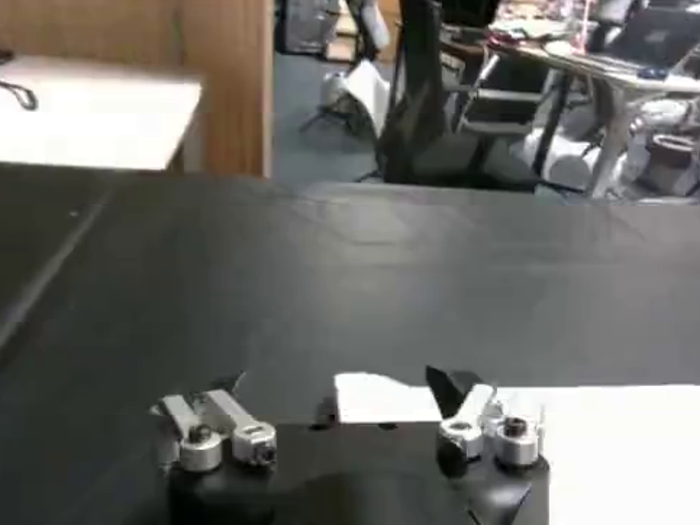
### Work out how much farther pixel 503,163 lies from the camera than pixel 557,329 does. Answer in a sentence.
How much farther pixel 503,163 is than pixel 557,329 from the camera: 1.32 m.

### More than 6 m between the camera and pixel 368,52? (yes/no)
no

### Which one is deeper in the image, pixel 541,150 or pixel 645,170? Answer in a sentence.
From the camera's viewpoint, the farther of pixel 645,170 and pixel 541,150 is pixel 645,170.

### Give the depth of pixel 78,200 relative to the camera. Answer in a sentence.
The depth of pixel 78,200 is 0.46 m.

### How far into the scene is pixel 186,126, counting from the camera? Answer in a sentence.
The estimated depth of pixel 186,126 from the camera is 0.71 m.

